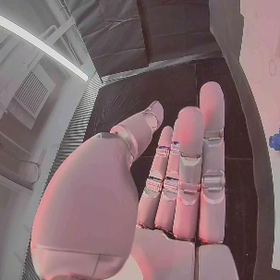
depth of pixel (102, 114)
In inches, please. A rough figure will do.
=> 48 inches
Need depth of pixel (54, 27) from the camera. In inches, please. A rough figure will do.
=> 67 inches
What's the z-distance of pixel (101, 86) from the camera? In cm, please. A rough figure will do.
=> 151 centimeters
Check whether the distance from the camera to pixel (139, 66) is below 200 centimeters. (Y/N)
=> Y
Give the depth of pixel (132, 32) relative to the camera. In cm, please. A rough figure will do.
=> 103 centimeters
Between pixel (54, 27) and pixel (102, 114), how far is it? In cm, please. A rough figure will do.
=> 197 centimeters
